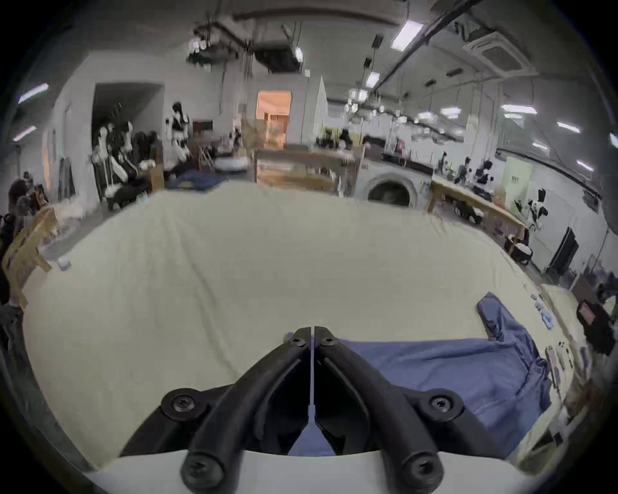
The surface at column 300, row 196 from the surface at column 304, row 122, distance (cm)? Just the number. 568
From the camera's point of view, is the surface at column 304, row 122 or the surface at column 300, row 196 farther away? surface at column 304, row 122
Which is farther out, the surface at column 171, row 330 or the surface at column 337, row 290? surface at column 337, row 290
What depth does the camera see the surface at column 426, row 204 at (cm)? Just the number. 130
Estimate how far from the lens the surface at column 221, row 372 is. I need it in cm. Just the number. 18
Please tell me the depth of the surface at column 210, row 368 as seen from the camera. I need it in cm. Just the number. 18
Please compute the straight-line distance between the surface at column 210, row 368 and the surface at column 337, row 290. I need it in cm. Just the number. 25
